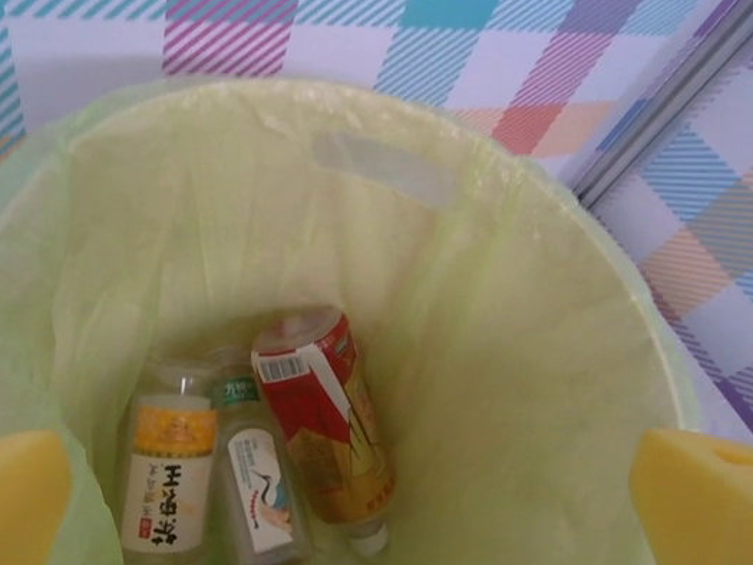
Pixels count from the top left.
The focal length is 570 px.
Q1. Work out how much the end effector should move sideways and vertically to point at the white-and-green bottle at 260,489.
A1. 5.7 cm to the left / 24.1 cm down

Q2. Which direction along each gripper axis, and how far, to get the fingertips on the yellow-labelled bottle at 169,482?
A2. 10.3 cm to the left / 19.6 cm down / 16.7 cm forward

Q3. How far left/right must the TCP travel to sit in line with the red-labelled bottle at 324,425?
A3. 1.3 cm to the left

Q4. What side-to-side motion aligns the claw with the bin at 568,231?
A4. 10.9 cm to the right

Q5. Advance the TCP 30 cm along its approach direction: would it remain short of the white-and-green bottle at 260,489?
A5. nope

